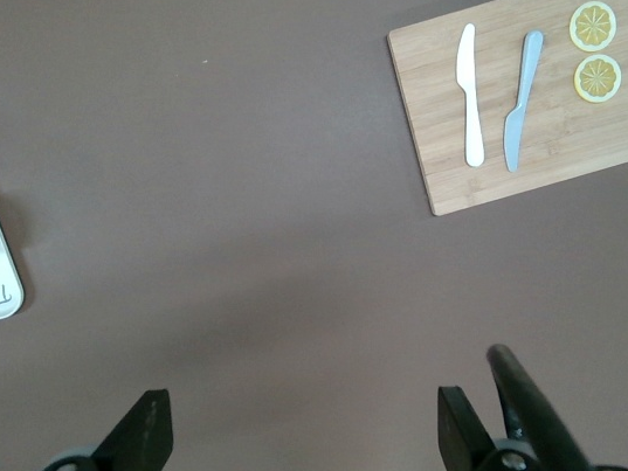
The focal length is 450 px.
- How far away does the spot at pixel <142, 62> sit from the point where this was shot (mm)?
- 573 millimeters.
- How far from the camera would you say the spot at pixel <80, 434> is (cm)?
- Around 65.3 centimeters.
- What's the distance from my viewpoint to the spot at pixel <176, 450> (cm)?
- Estimated at 65.1 centimeters.
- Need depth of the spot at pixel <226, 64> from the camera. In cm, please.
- Roughly 57.1 centimeters.
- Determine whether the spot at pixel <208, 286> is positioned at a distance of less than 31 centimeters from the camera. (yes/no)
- No
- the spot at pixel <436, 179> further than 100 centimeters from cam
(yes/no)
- No
